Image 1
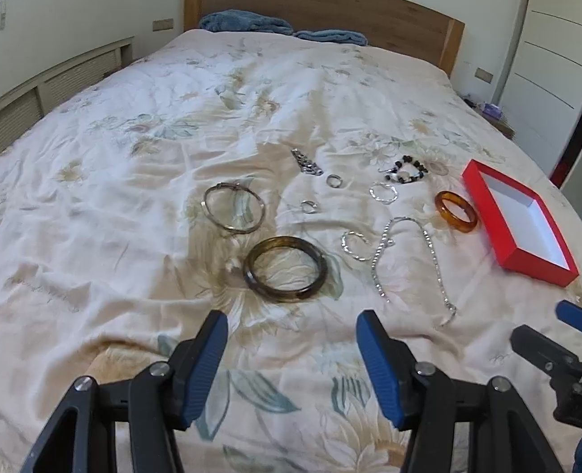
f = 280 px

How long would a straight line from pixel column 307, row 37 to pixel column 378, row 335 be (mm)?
1539
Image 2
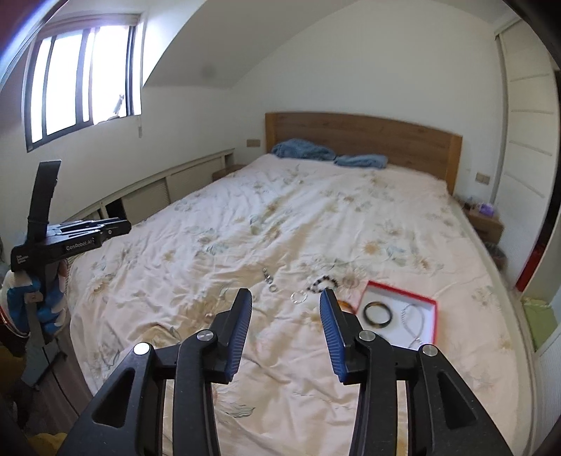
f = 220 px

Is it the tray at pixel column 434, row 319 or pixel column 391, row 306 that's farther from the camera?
pixel column 391, row 306
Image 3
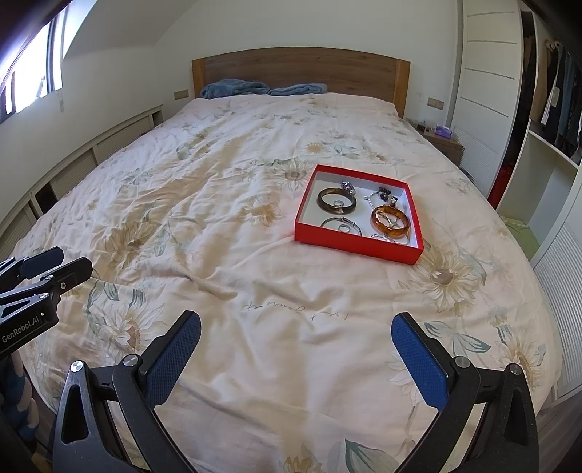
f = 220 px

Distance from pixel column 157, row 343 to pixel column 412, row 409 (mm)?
233
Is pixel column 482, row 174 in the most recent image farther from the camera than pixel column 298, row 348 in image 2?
yes
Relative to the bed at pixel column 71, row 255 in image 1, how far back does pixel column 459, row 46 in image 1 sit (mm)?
1081
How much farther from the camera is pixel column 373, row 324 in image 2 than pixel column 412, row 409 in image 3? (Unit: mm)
293
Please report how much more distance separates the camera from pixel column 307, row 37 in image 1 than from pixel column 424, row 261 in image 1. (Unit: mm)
898
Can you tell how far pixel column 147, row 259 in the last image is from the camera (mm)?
319
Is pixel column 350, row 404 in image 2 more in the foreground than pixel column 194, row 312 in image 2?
yes
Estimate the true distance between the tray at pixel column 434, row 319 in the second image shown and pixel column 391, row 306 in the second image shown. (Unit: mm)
123
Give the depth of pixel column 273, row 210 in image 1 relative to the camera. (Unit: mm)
312
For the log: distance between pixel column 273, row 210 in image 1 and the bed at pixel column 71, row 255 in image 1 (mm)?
232
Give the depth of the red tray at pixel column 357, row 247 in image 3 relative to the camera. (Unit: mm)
330
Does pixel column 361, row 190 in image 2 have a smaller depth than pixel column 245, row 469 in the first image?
no
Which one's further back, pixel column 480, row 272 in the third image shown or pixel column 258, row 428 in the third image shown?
pixel column 480, row 272 in the third image shown
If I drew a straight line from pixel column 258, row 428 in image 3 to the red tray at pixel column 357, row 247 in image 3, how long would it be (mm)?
274
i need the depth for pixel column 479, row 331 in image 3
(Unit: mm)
226
